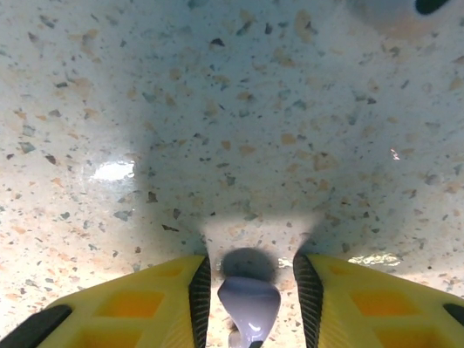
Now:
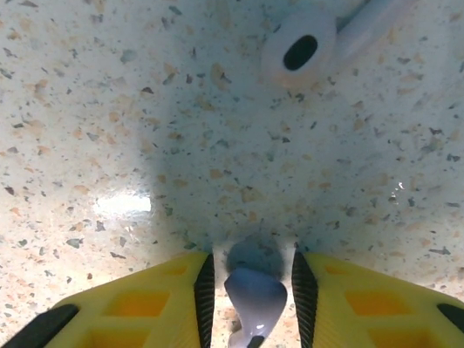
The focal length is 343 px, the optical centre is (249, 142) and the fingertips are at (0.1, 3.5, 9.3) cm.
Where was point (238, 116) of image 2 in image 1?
[321, 73]
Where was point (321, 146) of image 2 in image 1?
[410, 108]
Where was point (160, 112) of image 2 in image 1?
[230, 68]
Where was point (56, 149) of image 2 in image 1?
[105, 112]
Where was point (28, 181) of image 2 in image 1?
[72, 149]
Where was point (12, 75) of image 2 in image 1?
[55, 24]
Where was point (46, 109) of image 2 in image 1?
[95, 65]
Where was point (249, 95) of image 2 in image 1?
[337, 48]
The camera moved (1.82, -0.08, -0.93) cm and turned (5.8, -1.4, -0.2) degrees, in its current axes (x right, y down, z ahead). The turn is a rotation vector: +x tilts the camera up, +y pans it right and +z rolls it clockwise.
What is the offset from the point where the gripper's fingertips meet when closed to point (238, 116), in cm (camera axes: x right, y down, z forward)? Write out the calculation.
Same point in image 1: (321, 73)
Lens distortion: small
Without the rotation = (321, 73) rotated by (-5.8, 1.4, 0.2) degrees = (329, 109)
Shift in x = 329 - 238 = 91 px
Pixels from centre = 329 - 249 = 80 px
Depth = (focal length * move right - pixels from centre * move ahead) / shift = (343 * 1.82 - 80 * (-0.93)) / 91 = (624.26 - (-74.4)) / 91 = 698.66 / 91 = 7.7 cm
Right of the camera = (x - centre x) * depth / focal length = (238 - 249) * 7.7 / 343 = -0.2 cm
Down from the camera = (y - centre y) * depth / focal length = (116 - 142) * 7.7 / 343 = -0.6 cm
From the fingertips = (right, down, depth) - fingertips = (-0.2, -0.6, 7.7) - (0.1, 3.5, 9.3) = (-0.3, -4.1, -1.6) cm
Would closing now pinch that exact spot? no
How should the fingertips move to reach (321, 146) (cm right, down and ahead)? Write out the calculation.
Same point in image 1: (410, 108)
Lens distortion: small
Without the rotation = (410, 108) rotated by (-5.8, 1.4, 0.2) degrees = (420, 143)
Shift in x = 420 - 321 = 99 px
Pixels from centre = 420 - 249 = 171 px
Depth = (focal length * move right - pixels from centre * move ahead) / shift = (343 * 1.82 - 171 * (-0.93)) / 99 = (624.26 - (-159.03)) / 99 = 783.29 / 99 = 7.9 cm
Right of the camera = (x - centre x) * depth / focal length = (321 - 249) * 7.9 / 343 = 1.7 cm
Down from the camera = (y - centre y) * depth / focal length = (146 - 142) * 7.9 / 343 = 0.1 cm
From the fingertips = (right, down, depth) - fingertips = (1.7, 0.1, 7.9) - (0.1, 3.5, 9.3) = (1.6, -3.4, -1.4) cm
Would closing now pinch that exact spot? no
